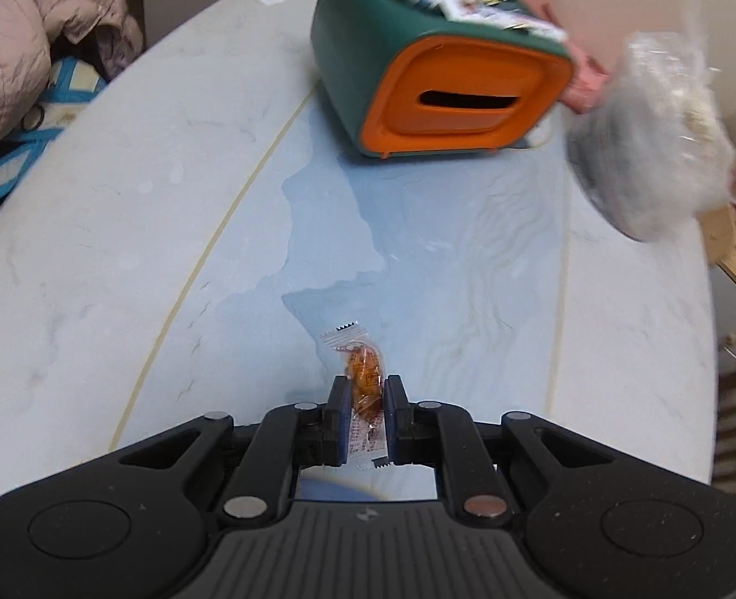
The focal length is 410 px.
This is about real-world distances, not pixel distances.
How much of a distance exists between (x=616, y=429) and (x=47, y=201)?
1.747 feet

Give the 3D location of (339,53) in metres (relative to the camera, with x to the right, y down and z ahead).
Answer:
(-0.022, -0.186, 0.269)

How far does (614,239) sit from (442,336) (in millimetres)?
277

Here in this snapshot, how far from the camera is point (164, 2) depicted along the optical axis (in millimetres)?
723

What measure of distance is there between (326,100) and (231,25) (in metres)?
0.159

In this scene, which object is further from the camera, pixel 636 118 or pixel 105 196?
pixel 636 118

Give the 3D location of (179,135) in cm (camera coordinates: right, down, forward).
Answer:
(-15.7, -13.6, 29.5)

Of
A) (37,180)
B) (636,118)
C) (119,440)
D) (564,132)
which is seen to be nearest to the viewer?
(119,440)

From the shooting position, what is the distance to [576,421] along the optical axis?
31.2cm

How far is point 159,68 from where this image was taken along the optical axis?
31.4 centimetres

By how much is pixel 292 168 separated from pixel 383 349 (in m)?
0.160

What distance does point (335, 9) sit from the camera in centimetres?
25.4

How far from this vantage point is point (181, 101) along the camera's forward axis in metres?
0.307

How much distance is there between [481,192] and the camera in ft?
1.207

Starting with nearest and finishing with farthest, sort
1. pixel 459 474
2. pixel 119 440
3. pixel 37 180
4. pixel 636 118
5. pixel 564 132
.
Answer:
pixel 459 474
pixel 119 440
pixel 37 180
pixel 636 118
pixel 564 132

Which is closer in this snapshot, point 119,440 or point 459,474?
point 459,474

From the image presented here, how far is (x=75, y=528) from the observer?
0.045m

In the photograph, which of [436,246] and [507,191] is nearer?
[436,246]

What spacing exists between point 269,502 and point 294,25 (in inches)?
18.83

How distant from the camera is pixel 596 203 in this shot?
41.7 centimetres

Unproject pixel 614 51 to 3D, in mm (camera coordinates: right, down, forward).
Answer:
(464, -460, 556)

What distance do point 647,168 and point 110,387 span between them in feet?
1.691

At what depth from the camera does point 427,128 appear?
0.311 meters
